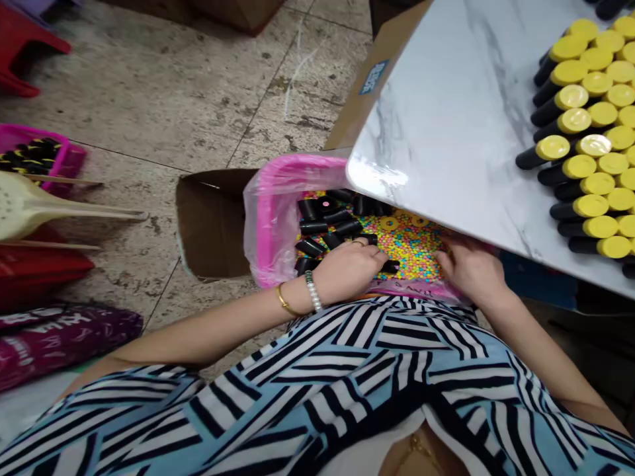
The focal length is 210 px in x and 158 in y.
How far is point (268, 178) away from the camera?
0.976ft

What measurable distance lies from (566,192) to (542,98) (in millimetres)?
149

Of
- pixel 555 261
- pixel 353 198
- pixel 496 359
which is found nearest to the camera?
pixel 496 359

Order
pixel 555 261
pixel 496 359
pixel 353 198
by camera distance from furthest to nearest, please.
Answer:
1. pixel 353 198
2. pixel 555 261
3. pixel 496 359

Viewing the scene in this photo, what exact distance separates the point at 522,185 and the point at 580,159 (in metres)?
0.059

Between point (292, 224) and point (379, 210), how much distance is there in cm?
13.9

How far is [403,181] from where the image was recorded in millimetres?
237

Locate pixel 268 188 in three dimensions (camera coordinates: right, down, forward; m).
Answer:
(-0.055, -0.081, 0.299)

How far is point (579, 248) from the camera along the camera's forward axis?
18.0 cm

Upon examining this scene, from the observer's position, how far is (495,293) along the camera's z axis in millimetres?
229

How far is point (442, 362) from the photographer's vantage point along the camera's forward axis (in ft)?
0.542

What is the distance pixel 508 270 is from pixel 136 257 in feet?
5.062

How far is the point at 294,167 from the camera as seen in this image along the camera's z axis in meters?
0.300

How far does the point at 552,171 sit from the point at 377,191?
224mm

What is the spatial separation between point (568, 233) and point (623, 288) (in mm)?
132

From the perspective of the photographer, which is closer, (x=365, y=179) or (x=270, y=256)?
(x=365, y=179)

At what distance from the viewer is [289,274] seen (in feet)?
1.106

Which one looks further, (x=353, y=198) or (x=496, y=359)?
(x=353, y=198)

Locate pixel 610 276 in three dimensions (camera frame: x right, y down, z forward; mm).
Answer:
(368, 68, 173)

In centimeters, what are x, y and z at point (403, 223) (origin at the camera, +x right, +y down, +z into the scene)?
(15.2, -3.4, 36.0)

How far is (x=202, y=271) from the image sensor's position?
77.4 centimetres

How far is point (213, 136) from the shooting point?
112.3 cm

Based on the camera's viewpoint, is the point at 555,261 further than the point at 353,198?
No
